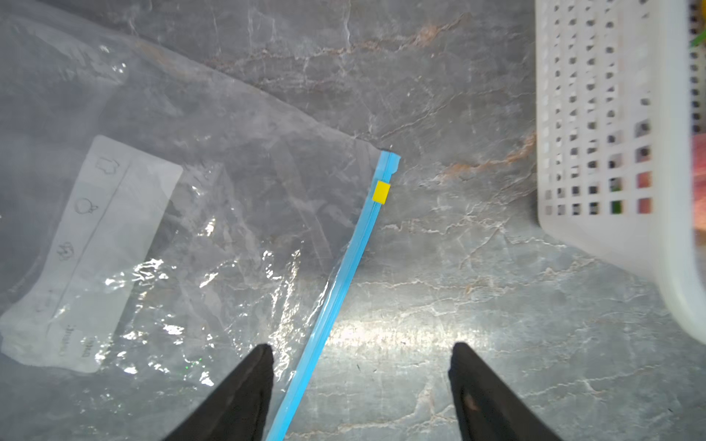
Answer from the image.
**Question:** Next, the distance between the yellow slider at (381, 192) and the surface at (549, 259). Use centimeters.
**Answer:** 14.6 centimeters

**Question:** How far away from the viewer does the yellow slider at (381, 192) sit, in centimeters?
**Answer:** 18.4 centimeters

**Question:** Please compute the straight-line distance between the surface at (151, 208) and the surface at (280, 420). Use centimeters.
**Answer:** 16.6 centimeters

**Question:** Identify the one closer to the camera: the surface at (513, 350) or the surface at (151, 208).
**Answer:** the surface at (151, 208)

**Question:** please estimate depth for the surface at (636, 191)
Use centimeters.
**Answer:** 11.5 centimeters

**Question:** Guess how far the surface at (235, 27) is from the lens. Use centimeters.
**Answer:** 17.5 centimeters

